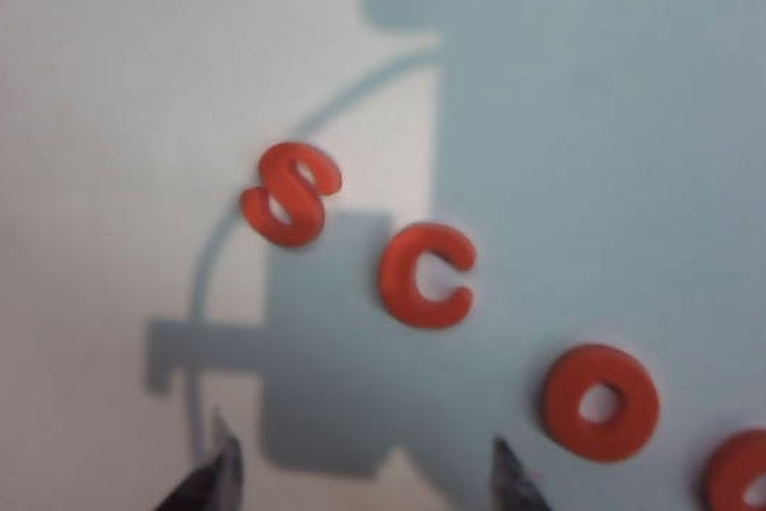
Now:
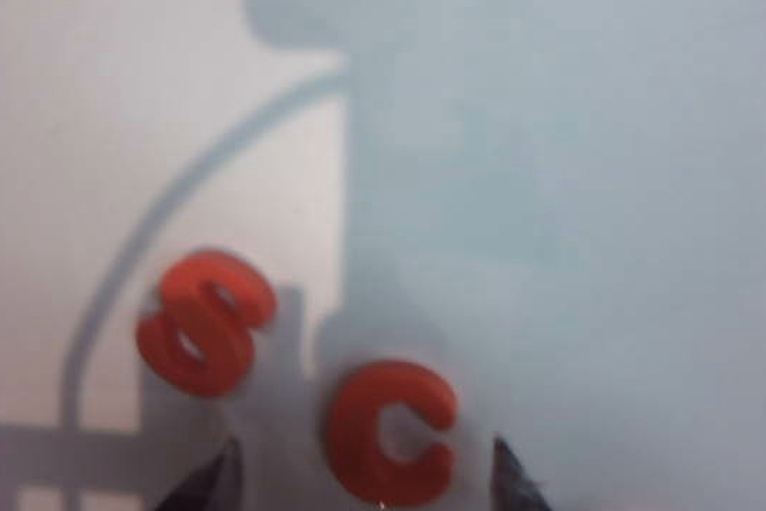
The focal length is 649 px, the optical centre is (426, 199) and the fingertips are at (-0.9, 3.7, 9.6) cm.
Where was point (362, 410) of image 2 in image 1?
[405, 255]
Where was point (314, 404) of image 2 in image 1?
[368, 256]
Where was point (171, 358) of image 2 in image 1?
[264, 218]
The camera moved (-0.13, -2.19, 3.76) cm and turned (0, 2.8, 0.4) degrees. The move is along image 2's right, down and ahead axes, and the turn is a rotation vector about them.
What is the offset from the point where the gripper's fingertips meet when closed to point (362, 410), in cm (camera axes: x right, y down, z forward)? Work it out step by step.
Same point in image 1: (405, 255)
Lens distortion: small
Corrected for the turn = (405, 255) rotated by (0, -2.8, -0.4) degrees = (374, 255)
Disparity in y = 255 - 410 = -155 px
Pixels from centre = 255 - 199 = 56 px
Depth = (focal length * move down - pixels from centre * move ahead) / disparity = (649 * (-2.19) - 56 * 3.76) / (-155) = (-1421.31 - 210.56) / (-155) = -1631.87 / (-155) = 10.5 cm
Right of the camera = (x - centre x) * depth / focal length = (362 - 426) * 10.5 / 649 = -1.0 cm
Down from the camera = (y - centre y) * depth / focal length = (410 - 199) * 10.5 / 649 = 3.4 cm
From the fingertips = (right, down, depth) - fingertips = (-1.0, 3.4, 10.5) - (-0.9, 3.7, 9.6) = (-0.1, -0.3, 0.9) cm
If I closed now, would that point be between the fingertips? maybe
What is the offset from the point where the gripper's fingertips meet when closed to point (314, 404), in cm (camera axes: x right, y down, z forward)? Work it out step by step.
Same point in image 1: (368, 256)
Lens distortion: small
Corrected for the turn = (368, 256) rotated by (0, -2.8, -0.4) degrees = (336, 257)
Disparity in y = 257 - 404 = -147 px
Pixels from centre = 257 - 199 = 58 px
Depth = (focal length * move down - pixels from centre * move ahead) / disparity = (649 * (-2.19) - 58 * 3.76) / (-147) = (-1421.31 - 218.08) / (-147) = -1639.39 / (-147) = 11.2 cm
Right of the camera = (x - centre x) * depth / focal length = (314 - 426) * 11.2 / 649 = -1.9 cm
Down from the camera = (y - centre y) * depth / focal length = (404 - 199) * 11.2 / 649 = 3.5 cm
From the fingertips = (right, down, depth) - fingertips = (-1.9, 3.5, 11.2) - (-0.9, 3.7, 9.6) = (-1.0, -0.2, 1.6) cm
If I closed now, would that point be between the fingertips? maybe
